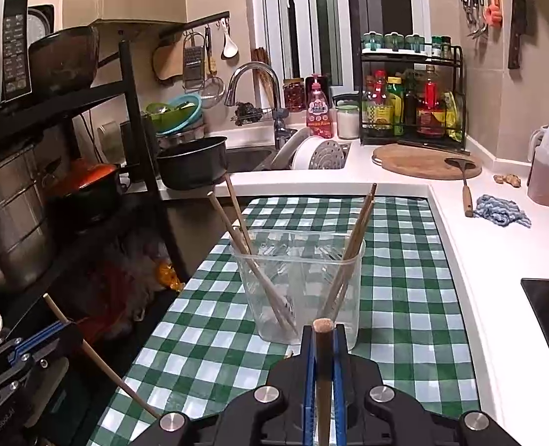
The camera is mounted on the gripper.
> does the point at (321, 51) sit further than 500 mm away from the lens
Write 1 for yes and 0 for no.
1
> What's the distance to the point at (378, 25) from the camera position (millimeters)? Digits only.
1076
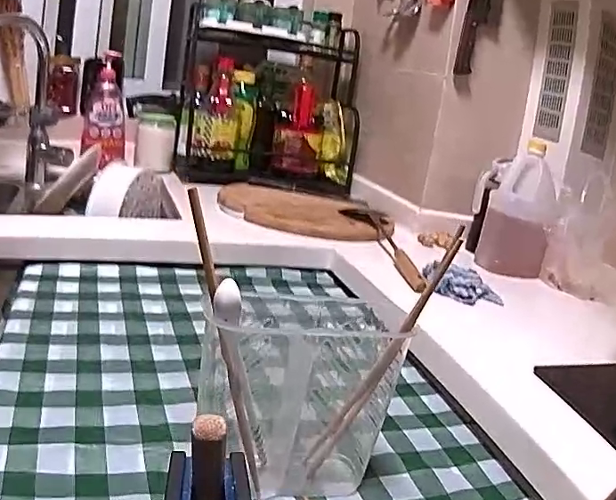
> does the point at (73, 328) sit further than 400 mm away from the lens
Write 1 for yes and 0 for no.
1
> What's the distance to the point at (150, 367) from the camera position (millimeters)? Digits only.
541
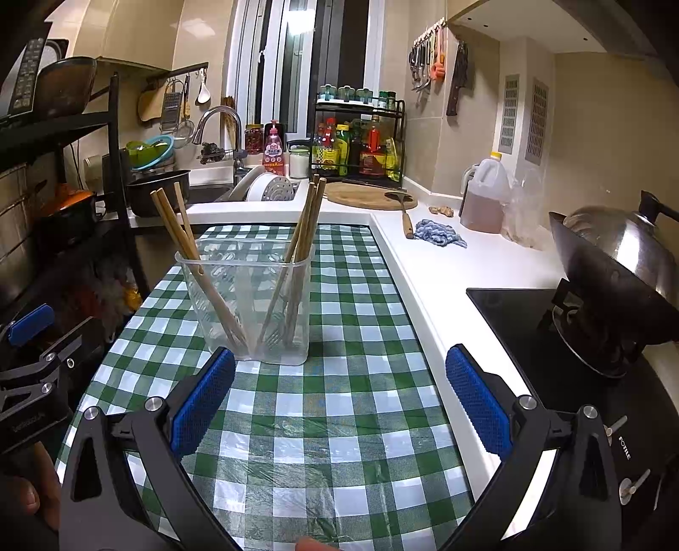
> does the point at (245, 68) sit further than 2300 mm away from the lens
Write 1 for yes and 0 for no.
0
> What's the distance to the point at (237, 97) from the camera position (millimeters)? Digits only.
1051
